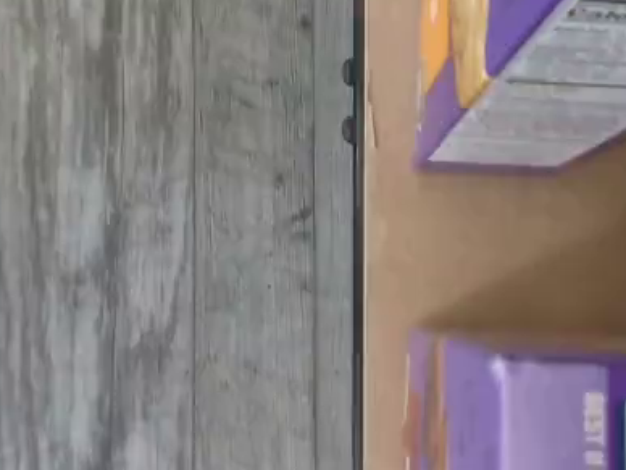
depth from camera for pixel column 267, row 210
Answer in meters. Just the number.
0.386
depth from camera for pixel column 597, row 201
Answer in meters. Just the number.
0.318
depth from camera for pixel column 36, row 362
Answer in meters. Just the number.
0.380
